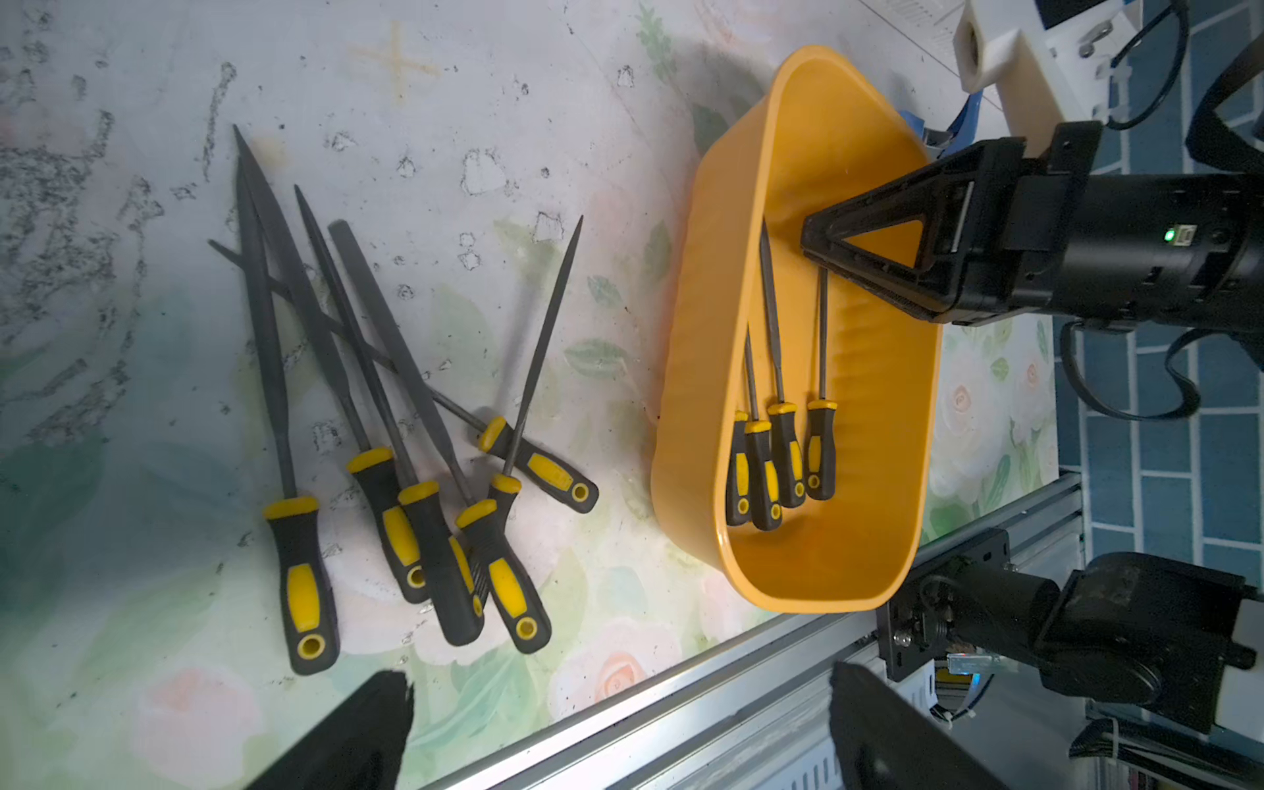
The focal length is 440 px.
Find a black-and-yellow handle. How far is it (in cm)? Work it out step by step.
Pixel: (309, 615)
Endpoints: (289, 498), (318, 671)
Span in pixels = sqrt((318 - 289)^2 + (671 - 498)^2) = 175 px
Real span: about 6.0 cm
Distance from the camera = focal length * real span / span in pixels = 440 * 6.0 / 175 = 15.1 cm
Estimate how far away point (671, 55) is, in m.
0.245
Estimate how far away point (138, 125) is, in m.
0.147
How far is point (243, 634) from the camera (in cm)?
16.1
